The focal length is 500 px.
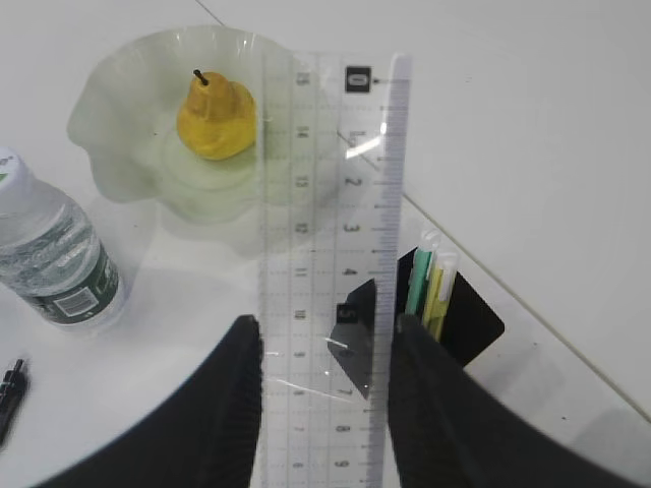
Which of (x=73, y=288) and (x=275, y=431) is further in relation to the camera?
(x=73, y=288)

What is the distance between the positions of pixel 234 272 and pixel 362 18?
36.2cm

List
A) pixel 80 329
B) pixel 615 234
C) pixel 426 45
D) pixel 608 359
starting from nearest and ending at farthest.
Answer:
pixel 80 329 < pixel 608 359 < pixel 615 234 < pixel 426 45

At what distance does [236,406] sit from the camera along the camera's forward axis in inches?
3.28

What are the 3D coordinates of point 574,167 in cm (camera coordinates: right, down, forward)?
(25.5, -5.9, 52.0)

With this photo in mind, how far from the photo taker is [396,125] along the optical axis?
0.359 ft

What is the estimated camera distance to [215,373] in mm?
89

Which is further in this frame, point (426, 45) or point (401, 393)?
point (426, 45)

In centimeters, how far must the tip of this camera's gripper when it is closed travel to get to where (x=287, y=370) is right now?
1.5

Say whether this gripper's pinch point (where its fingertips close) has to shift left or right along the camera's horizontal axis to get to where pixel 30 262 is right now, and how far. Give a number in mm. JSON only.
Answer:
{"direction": "left", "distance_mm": 167}

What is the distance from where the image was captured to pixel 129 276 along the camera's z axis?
1.340ft

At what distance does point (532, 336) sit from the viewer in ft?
1.372

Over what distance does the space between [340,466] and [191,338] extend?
0.280 m

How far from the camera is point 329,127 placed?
0.110 meters

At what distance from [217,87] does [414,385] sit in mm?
363

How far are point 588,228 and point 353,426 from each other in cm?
43.1

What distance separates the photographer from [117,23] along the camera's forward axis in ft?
1.814

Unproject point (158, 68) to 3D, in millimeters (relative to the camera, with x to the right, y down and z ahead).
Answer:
(-160, -148, 475)

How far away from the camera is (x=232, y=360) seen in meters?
0.093

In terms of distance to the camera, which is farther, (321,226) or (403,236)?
(403,236)

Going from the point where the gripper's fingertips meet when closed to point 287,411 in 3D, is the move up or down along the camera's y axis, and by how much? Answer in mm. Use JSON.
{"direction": "down", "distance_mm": 23}

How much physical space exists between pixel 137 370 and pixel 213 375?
319mm

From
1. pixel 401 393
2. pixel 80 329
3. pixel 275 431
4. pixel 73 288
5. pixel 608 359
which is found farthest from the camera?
pixel 608 359

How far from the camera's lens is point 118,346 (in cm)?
37.9

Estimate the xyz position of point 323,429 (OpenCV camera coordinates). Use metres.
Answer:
(-0.001, 0.053, 0.129)

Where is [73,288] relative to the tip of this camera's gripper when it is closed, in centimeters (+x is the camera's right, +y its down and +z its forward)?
(-15.9, 1.5, 19.6)

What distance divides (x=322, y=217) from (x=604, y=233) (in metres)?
0.453
